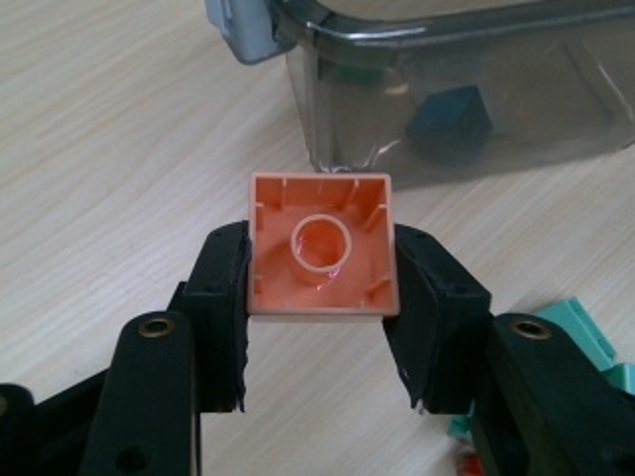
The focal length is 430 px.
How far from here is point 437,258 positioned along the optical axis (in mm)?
90

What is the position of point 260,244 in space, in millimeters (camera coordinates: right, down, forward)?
(-15, 2, 109)

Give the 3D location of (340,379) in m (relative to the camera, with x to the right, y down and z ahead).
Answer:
(0.011, 0.069, 0.212)

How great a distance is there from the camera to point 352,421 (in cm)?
20.5

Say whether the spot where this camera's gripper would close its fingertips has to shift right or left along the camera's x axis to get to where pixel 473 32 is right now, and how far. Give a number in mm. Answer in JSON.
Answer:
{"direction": "right", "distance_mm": 45}

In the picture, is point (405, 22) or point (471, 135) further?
point (471, 135)

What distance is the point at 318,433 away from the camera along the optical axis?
0.202 meters

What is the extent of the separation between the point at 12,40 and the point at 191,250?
226 mm

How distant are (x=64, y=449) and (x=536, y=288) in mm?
231

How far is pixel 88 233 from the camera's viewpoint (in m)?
0.237

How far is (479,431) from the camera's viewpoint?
75 mm

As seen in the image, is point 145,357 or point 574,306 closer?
point 145,357

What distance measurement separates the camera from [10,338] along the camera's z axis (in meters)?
0.213

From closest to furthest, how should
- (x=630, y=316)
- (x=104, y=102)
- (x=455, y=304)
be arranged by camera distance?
(x=455, y=304)
(x=630, y=316)
(x=104, y=102)

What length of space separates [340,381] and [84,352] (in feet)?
0.431

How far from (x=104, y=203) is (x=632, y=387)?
27.3 centimetres

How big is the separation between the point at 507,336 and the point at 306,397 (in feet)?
0.507

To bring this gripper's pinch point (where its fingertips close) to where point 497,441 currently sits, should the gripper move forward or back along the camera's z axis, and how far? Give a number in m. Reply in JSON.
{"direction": "back", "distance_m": 0.044}

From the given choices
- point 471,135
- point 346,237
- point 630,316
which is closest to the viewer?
point 346,237

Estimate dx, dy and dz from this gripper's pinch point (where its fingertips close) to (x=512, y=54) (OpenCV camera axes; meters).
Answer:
(0.065, -0.069, 0.035)

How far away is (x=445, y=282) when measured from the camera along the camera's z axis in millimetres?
80

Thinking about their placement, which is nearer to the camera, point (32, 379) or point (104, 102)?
point (32, 379)

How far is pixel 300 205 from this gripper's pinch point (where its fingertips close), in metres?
0.018

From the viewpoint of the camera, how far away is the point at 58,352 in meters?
0.211

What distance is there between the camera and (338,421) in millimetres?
204

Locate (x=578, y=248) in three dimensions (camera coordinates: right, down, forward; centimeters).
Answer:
(14.0, 0.6, 24.4)

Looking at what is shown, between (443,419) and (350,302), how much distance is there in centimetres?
13.5
